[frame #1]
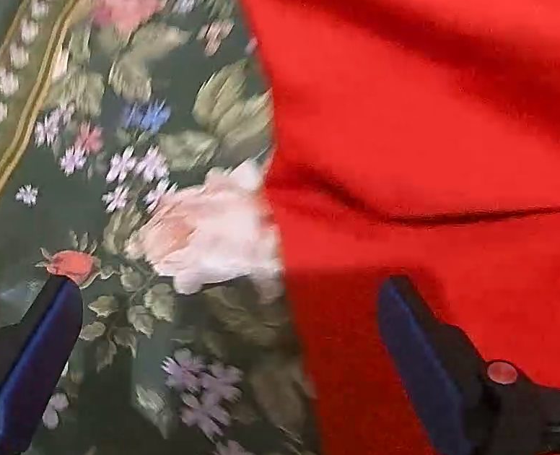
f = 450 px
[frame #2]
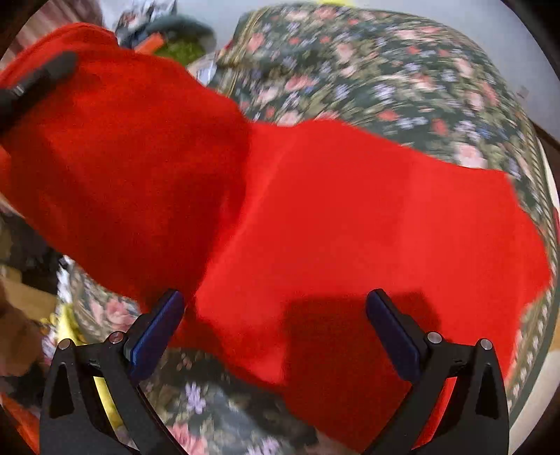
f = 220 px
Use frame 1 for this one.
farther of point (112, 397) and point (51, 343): Point (112, 397)
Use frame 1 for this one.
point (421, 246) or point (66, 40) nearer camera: Point (421, 246)
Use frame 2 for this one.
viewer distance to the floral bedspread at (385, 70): 25.3 cm
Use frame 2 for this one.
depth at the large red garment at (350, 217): 13.7 cm
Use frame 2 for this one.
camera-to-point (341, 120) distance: 22.1 cm
